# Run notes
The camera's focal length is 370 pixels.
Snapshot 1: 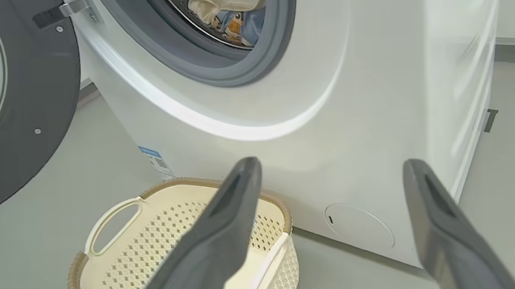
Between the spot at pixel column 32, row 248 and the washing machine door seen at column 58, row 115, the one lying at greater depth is the spot at pixel column 32, row 248.
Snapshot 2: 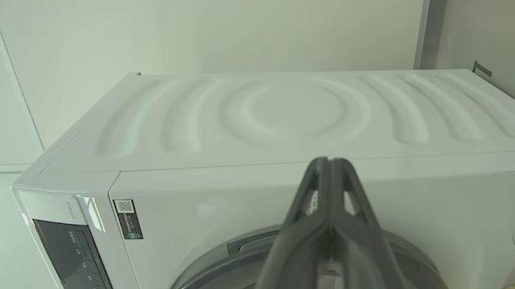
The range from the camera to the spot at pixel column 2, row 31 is 95.7 cm.
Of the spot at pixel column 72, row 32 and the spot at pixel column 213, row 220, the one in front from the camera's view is the spot at pixel column 213, row 220.
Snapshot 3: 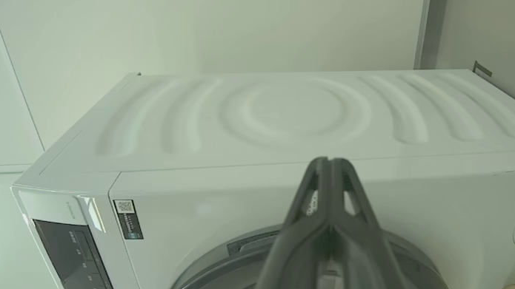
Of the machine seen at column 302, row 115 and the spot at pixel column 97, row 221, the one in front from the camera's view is the spot at pixel column 97, row 221.
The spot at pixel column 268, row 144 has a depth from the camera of 51.2 cm.
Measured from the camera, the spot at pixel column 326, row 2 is 88.9 cm away.
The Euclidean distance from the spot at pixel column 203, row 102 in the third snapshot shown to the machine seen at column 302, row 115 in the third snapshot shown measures 16.9 cm.
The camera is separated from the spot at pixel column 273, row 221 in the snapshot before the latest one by 44.6 cm.
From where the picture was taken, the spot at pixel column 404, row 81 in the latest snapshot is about 71.0 cm away.
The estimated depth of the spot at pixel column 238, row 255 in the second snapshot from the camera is 45.0 cm.
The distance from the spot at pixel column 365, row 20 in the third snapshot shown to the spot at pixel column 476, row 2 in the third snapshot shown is 26.7 cm.
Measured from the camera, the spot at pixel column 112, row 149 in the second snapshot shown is 51.1 cm away.
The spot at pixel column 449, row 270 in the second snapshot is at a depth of 50.2 cm.
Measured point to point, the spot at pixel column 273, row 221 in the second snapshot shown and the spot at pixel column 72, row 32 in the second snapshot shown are 78.0 cm apart.
